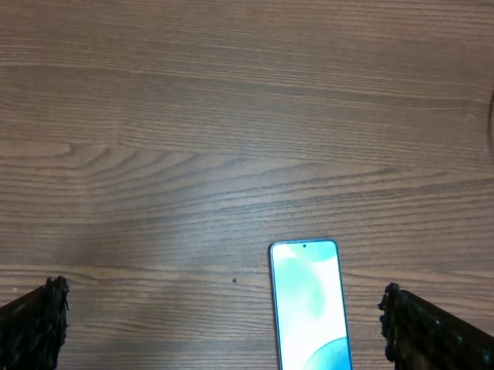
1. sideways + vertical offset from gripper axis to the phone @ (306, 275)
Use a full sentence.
It's 81 mm to the right and 166 mm down in the gripper's frame.
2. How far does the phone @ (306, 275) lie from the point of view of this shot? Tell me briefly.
About 350 mm.
